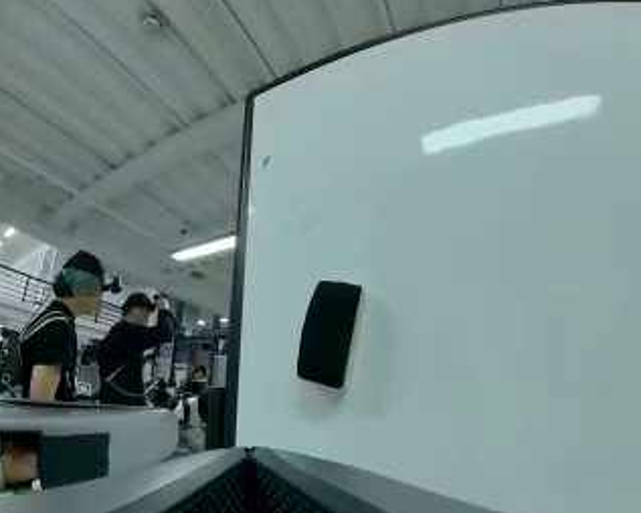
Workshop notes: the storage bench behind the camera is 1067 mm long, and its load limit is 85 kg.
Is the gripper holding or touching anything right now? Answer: No, it doesn't appear to be holding or touching anything.
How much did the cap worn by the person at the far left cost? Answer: Can't tell from the photo.
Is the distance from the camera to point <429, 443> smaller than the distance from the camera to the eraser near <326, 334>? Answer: yes
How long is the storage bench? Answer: 1067 mm.
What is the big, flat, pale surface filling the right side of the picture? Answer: A whiteboard.
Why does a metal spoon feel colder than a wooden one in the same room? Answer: Metal conducts heat away from your hand faster than wood does.
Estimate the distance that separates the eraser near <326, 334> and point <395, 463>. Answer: about 14.2 cm
